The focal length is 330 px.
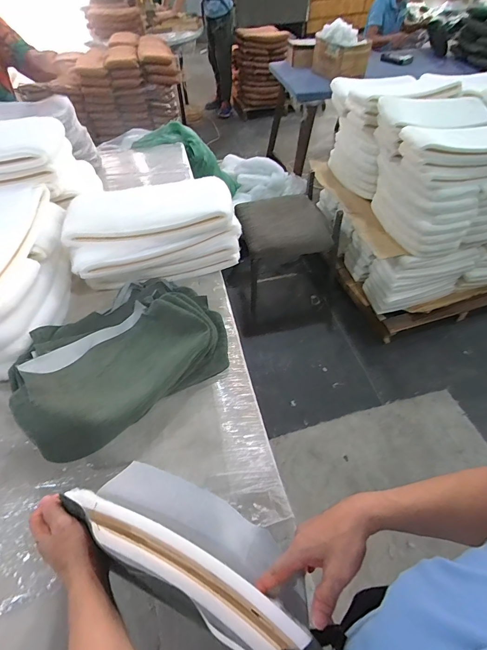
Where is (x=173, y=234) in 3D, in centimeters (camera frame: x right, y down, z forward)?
(-18.8, -24.3, 88.9)

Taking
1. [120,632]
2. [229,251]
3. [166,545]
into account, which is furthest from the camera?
[229,251]

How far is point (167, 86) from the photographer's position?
2317 millimetres

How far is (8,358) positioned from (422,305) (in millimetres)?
1777

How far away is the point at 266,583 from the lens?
0.427m

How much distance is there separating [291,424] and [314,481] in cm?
26.1

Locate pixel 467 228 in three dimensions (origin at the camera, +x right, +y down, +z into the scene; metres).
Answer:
(0.928, -0.399, 1.369)

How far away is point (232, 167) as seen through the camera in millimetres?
2334

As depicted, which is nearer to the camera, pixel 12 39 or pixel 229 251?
pixel 229 251

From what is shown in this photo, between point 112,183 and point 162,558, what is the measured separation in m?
1.594

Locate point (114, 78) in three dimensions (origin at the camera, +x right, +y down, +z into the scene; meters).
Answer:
(-0.857, -1.630, 2.191)

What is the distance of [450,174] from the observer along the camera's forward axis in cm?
123.0

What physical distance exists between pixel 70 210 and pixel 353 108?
4.154 feet

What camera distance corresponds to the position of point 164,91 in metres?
2.329

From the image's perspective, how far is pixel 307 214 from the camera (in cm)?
172.5

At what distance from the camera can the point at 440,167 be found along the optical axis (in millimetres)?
1251

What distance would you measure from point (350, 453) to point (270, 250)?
1038 mm

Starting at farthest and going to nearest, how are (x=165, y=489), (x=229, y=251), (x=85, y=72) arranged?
(x=85, y=72), (x=229, y=251), (x=165, y=489)

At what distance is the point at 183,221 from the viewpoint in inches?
34.24

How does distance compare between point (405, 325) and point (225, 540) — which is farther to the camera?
point (405, 325)

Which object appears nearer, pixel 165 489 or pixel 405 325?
pixel 165 489

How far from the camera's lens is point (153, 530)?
45.9cm

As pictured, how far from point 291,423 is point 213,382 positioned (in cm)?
82.3
